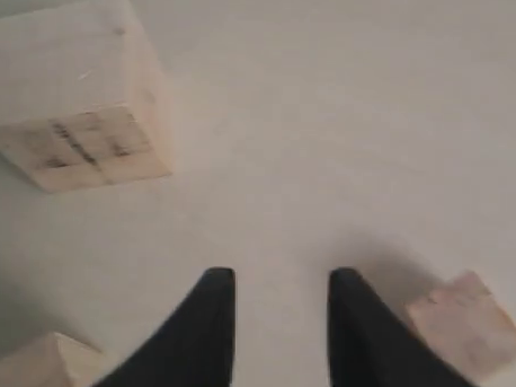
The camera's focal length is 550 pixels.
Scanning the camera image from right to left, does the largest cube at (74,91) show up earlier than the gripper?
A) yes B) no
B)
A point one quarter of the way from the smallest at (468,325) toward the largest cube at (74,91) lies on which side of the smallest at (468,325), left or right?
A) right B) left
B)
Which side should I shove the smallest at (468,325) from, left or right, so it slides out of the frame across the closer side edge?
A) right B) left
B)
